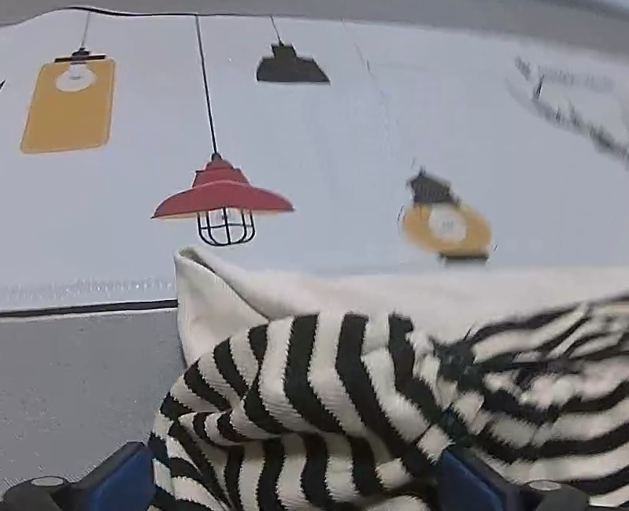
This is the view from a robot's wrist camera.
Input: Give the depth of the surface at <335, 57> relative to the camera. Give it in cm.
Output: Its depth is about 47.6 centimetres.
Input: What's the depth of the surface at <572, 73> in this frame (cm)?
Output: I'd say 55.5 centimetres.
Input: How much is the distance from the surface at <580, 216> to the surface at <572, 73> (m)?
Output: About 0.244 metres.
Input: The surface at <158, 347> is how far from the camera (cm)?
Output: The camera is 26.8 centimetres from the surface at <158, 347>.
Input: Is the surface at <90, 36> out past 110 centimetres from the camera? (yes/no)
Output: no
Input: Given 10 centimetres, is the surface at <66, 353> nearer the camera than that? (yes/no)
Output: no
